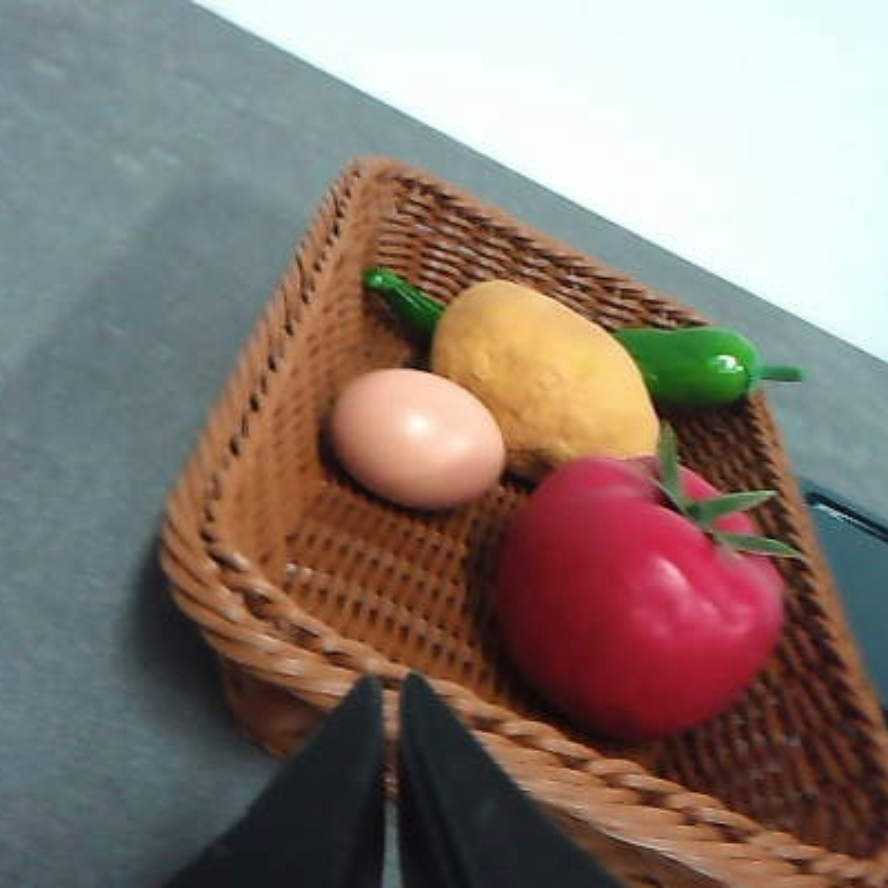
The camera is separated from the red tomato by 0.26 metres.
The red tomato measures 0.08 metres across.
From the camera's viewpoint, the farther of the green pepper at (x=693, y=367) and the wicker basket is the green pepper.
